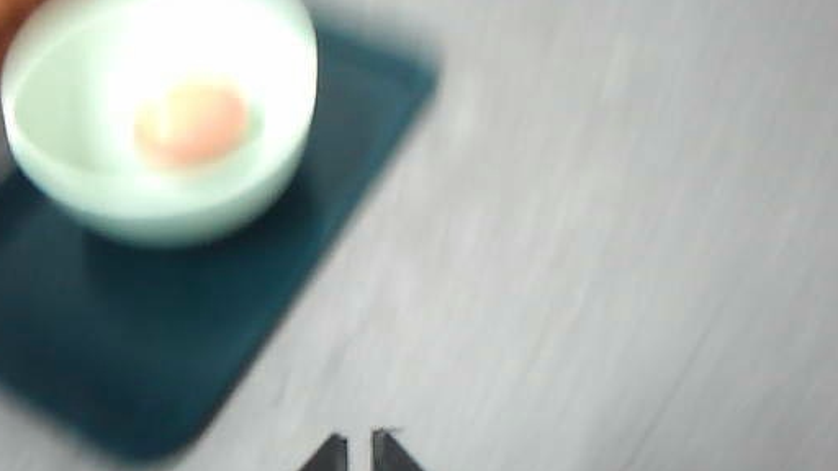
Vertical direction in the photo, the pale green bowl near (153, 20) to the egg: down.
To bring the egg to the horizontal middle of the image, push it to the right.
